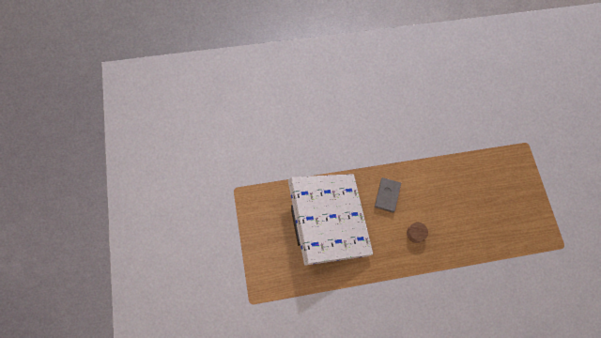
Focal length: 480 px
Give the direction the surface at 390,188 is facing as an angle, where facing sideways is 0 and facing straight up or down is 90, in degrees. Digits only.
83
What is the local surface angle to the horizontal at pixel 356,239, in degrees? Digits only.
21
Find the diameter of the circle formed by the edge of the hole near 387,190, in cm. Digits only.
1.5
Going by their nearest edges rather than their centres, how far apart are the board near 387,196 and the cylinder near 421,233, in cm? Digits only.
4.1
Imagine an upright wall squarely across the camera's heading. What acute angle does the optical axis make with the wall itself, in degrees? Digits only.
19
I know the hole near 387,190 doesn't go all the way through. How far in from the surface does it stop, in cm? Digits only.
0.3
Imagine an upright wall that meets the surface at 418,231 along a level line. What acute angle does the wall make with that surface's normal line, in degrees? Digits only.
0
